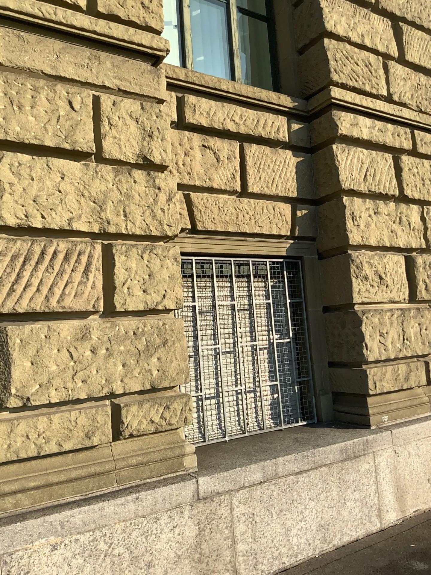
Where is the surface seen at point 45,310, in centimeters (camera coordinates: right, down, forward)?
(-97, 16, 273)

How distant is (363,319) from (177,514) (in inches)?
89.7

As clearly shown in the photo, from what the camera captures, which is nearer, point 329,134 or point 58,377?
point 58,377

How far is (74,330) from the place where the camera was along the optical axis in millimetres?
2801

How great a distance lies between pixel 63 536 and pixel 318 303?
2.89m

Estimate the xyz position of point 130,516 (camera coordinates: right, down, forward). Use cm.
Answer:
(-48, 134, 272)

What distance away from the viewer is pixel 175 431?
311 cm

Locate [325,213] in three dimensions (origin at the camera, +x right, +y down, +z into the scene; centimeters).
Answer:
(103, -63, 444)

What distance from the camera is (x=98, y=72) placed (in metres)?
3.23

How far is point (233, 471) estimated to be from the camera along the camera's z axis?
3107 millimetres

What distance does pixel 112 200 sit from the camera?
308 centimetres

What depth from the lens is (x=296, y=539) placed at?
10.8 feet

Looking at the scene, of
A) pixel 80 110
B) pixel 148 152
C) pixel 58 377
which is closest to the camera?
pixel 58 377

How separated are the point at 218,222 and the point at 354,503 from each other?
2.43m

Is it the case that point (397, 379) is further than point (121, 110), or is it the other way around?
point (397, 379)

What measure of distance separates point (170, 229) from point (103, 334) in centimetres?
89

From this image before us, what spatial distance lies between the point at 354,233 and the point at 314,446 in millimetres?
1892

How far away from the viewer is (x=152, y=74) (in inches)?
135

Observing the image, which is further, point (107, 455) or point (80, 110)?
point (80, 110)

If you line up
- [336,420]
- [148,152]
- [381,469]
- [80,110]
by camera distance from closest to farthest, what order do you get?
1. [80,110]
2. [148,152]
3. [381,469]
4. [336,420]

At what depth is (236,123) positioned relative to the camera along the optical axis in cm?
413

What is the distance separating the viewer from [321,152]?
445 cm

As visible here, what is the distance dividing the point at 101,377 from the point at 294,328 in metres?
2.20
